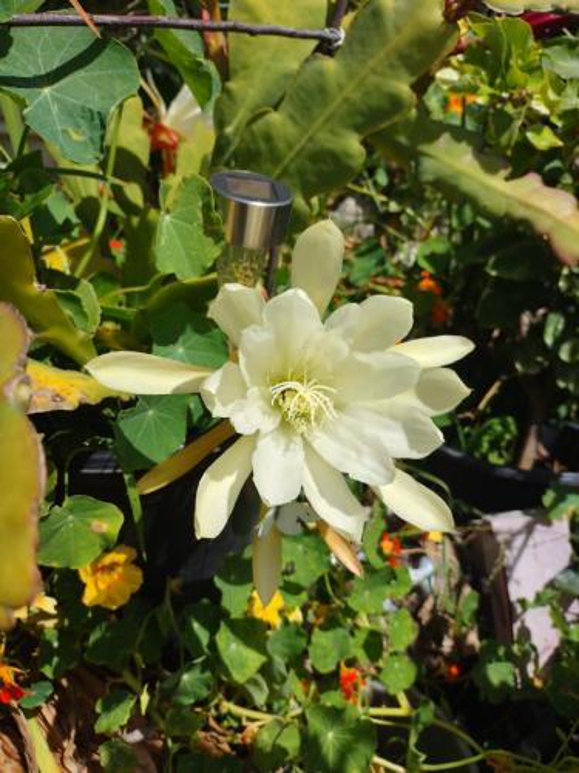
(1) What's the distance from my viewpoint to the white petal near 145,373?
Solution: 19.9 in
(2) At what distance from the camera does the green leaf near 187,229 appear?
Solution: 23.6 in
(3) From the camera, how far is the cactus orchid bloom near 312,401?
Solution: 20.3 in
